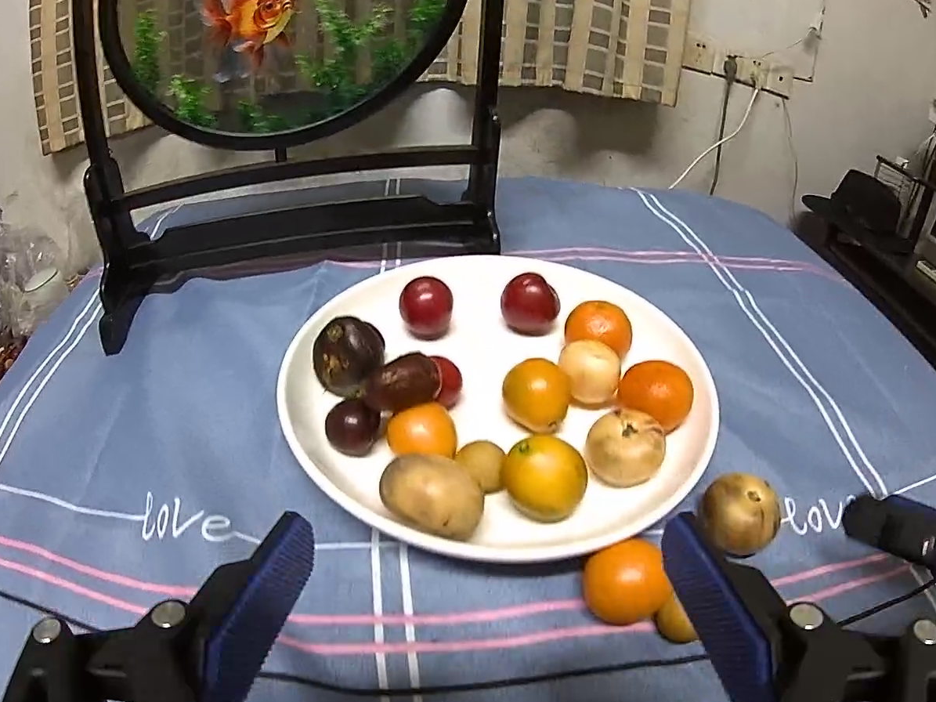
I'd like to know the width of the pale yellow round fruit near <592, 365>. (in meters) Best guess: 0.032 m.
